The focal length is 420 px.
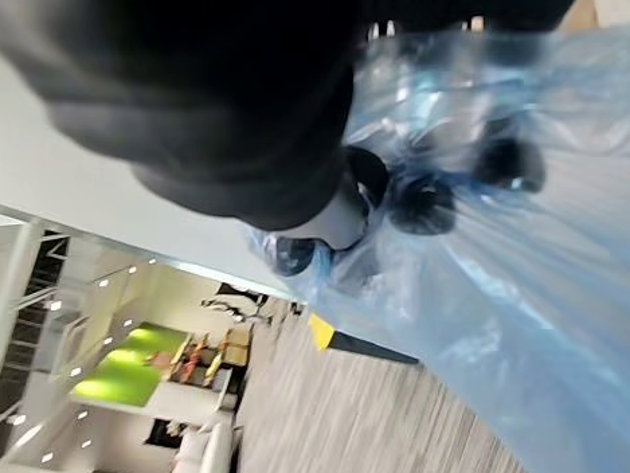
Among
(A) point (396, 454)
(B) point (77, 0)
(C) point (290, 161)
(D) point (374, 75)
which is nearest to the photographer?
(B) point (77, 0)

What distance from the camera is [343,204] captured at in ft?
0.343

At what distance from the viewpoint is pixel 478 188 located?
116 mm

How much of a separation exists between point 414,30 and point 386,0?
0.80 inches

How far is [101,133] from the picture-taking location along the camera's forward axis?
62 mm

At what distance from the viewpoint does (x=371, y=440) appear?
1.521 meters

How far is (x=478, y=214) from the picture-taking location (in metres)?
0.115

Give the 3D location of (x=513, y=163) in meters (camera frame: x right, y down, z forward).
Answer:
(0.061, -0.023, 0.129)

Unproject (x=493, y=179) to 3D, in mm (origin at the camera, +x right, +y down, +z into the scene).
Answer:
(50, -16, 117)

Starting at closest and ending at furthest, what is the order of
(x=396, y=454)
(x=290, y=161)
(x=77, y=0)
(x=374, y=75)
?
(x=77, y=0) < (x=290, y=161) < (x=374, y=75) < (x=396, y=454)

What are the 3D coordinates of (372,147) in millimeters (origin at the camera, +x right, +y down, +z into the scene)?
(18, -27, 128)

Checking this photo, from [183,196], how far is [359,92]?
0.204ft

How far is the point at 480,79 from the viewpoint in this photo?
4.85 inches

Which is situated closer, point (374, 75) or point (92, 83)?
point (92, 83)

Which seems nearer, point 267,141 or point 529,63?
point 267,141

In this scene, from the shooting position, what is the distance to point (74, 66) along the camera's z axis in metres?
0.051

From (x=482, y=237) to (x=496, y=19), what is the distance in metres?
0.053

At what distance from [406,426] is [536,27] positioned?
1434mm

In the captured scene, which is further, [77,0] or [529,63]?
[529,63]

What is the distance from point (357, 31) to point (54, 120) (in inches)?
1.89

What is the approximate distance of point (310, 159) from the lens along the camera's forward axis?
0.077m

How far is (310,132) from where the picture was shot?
0.230 feet

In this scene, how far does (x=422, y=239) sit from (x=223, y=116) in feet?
0.242
